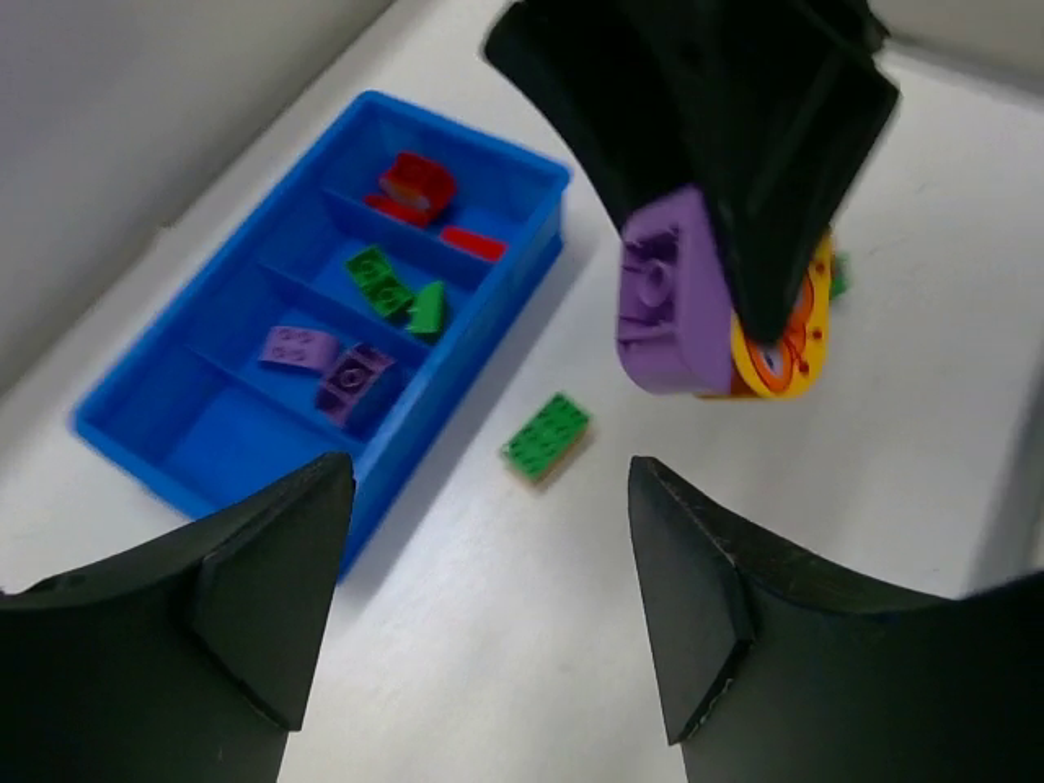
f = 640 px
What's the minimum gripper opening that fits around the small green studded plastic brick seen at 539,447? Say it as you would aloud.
three centimetres
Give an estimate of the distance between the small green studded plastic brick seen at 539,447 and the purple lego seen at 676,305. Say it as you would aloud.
twenty-eight centimetres
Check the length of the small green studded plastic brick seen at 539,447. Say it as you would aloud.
six centimetres
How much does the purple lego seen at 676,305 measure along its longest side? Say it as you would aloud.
six centimetres
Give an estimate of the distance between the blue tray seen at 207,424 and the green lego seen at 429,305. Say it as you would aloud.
twenty centimetres
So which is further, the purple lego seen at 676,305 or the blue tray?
the blue tray
